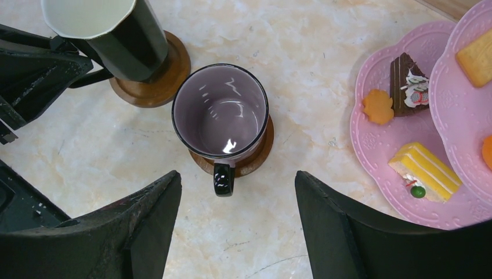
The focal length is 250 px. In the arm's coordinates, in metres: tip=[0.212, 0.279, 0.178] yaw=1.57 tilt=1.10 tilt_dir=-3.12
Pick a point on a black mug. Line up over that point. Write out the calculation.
Black mug: pixel (111, 28)
Spot straight below the gripper: (247, 188)
Gap right in the picture ≈ -0.106 m
Gap up in the picture ≈ 0.120 m
Picture right, in the arm's axes = (cos(yaw), sin(yaw)) = (cos(1.57), sin(1.57)) = (0.001, 1.000)
Picture up, in the arm's axes = (-sin(yaw), cos(yaw)) = (-1.000, 0.001)
Move = gap right × picture right + gap up × picture up = -0.106 × (0.001, 1.000) + 0.120 × (-1.000, 0.001) = (-0.120, -0.106) m
New position = tip + move = (0.212, 0.279) + (-0.120, -0.106) = (0.092, 0.173) m
Distance to move = √((-0.120)² + (-0.106)²) = 0.160 m
Lined up before the move (within 0.02 m)? 0.160 ≥ 0.02, so no
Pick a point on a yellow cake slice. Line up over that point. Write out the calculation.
Yellow cake slice: pixel (415, 164)
Spot straight below the gripper: (247, 188)
Gap right in the picture ≈ 0.187 m
Gap up in the picture ≈ 0.026 m
Picture right, in the arm's axes = (cos(yaw), sin(yaw)) = (cos(1.57), sin(1.57)) = (0.001, 1.000)
Picture up, in the arm's axes = (-sin(yaw), cos(yaw)) = (-1.000, 0.001)
Move = gap right × picture right + gap up × picture up = 0.187 × (0.001, 1.000) + 0.026 × (-1.000, 0.001) = (-0.026, 0.187) m
New position = tip + move = (0.212, 0.279) + (-0.026, 0.187) = (0.186, 0.466) m
Distance to move = √((-0.026)² + 0.187²) = 0.189 m
Lined up before the move (within 0.02 m)? 0.189 ≥ 0.02, so no
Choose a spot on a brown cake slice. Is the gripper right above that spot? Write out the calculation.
Brown cake slice: pixel (405, 69)
Spot straight below the gripper: (247, 188)
Gap right in the picture ≈ 0.184 m
Gap up in the picture ≈ 0.134 m
Picture right, in the arm's axes = (cos(yaw), sin(yaw)) = (cos(1.57), sin(1.57)) = (0.001, 1.000)
Picture up, in the arm's axes = (-sin(yaw), cos(yaw)) = (-1.000, 0.001)
Move = gap right × picture right + gap up × picture up = 0.184 × (0.001, 1.000) + 0.134 × (-1.000, 0.001) = (-0.134, 0.184) m
New position = tip + move = (0.212, 0.279) + (-0.134, 0.184) = (0.078, 0.463) m
Distance to move = √((-0.134)² + 0.184²) = 0.228 m
Lined up (within 0.02 m)? 0.228 ≥ 0.02, so no
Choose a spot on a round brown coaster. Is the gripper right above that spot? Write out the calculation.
Round brown coaster: pixel (147, 95)
Spot straight below the gripper: (247, 188)
Gap right in the picture ≈ -0.129 m
Gap up in the picture ≈ 0.117 m
Picture right, in the arm's axes = (cos(yaw), sin(yaw)) = (cos(1.57), sin(1.57)) = (0.001, 1.000)
Picture up, in the arm's axes = (-sin(yaw), cos(yaw)) = (-1.000, 0.001)
Move = gap right × picture right + gap up × picture up = -0.129 × (0.001, 1.000) + 0.117 × (-1.000, 0.001) = (-0.117, -0.129) m
New position = tip + move = (0.212, 0.279) + (-0.117, -0.129) = (0.095, 0.150) m
Distance to move = √((-0.117)² + (-0.129)²) = 0.174 m
Lined up (within 0.02 m)? 0.174 ≥ 0.02, so no
